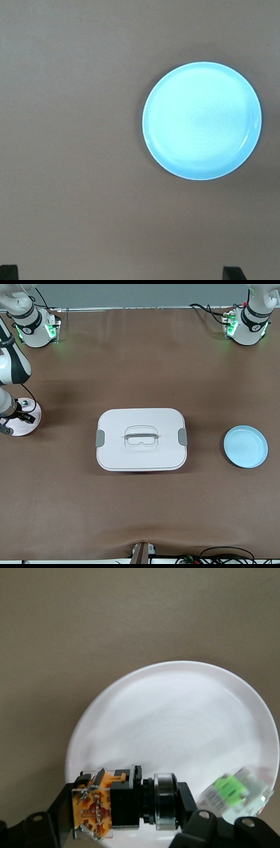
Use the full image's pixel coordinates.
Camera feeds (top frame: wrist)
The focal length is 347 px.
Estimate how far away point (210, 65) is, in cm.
52.7
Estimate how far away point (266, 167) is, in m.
0.57
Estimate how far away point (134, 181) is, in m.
0.58
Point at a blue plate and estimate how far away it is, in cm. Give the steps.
Location: (203, 121)
Opposite edges: (142, 121), (261, 121)
Size in the image = 261 - 142 = 119 px
Actual size ≈ 18.7 cm
Distance = focal length × actual size / size in the image = 347 × 18.7 / 119 = 54.5 cm
